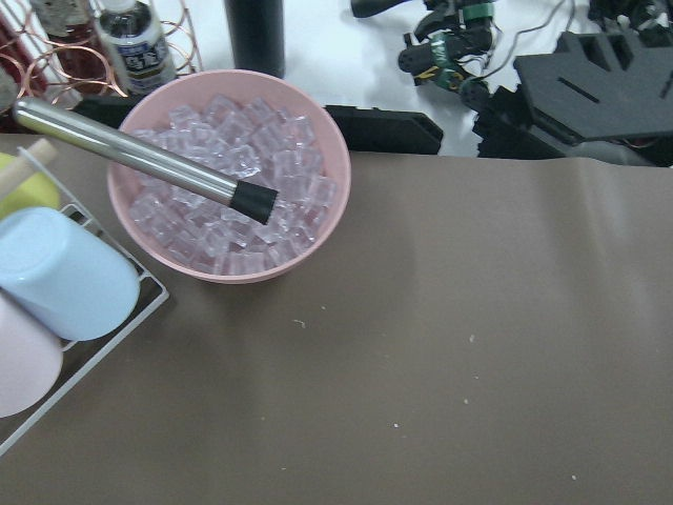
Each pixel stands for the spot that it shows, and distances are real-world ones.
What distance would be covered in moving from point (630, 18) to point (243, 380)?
0.741 m

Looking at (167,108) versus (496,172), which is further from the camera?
(496,172)

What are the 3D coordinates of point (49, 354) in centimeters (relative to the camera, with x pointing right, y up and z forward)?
(-20.2, -7.0, 34.4)

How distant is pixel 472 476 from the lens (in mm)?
433

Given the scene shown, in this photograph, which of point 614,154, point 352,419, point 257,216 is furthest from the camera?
point 614,154

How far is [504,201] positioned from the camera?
53.1cm

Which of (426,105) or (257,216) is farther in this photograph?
(426,105)

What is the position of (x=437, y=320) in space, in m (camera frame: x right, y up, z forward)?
(0.099, -0.064, 0.479)

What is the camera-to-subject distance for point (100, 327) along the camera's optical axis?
0.350 m

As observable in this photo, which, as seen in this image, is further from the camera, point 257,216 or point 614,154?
point 614,154

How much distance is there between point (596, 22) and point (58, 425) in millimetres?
872

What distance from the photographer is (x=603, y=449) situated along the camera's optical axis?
45.1 cm

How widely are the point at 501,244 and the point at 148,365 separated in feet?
1.200

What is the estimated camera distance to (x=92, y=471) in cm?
40.7

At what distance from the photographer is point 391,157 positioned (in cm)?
53.7

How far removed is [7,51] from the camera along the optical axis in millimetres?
537

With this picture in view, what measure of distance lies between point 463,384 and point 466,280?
10.3 centimetres

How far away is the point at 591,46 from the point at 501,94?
126 mm

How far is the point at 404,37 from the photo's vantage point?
67.4cm

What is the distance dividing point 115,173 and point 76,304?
0.126m

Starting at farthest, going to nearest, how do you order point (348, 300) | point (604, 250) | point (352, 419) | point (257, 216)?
1. point (604, 250)
2. point (348, 300)
3. point (352, 419)
4. point (257, 216)

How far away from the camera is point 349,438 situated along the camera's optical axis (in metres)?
0.434

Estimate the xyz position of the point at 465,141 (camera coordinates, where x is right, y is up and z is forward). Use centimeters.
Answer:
(17.8, 15.8, 67.9)
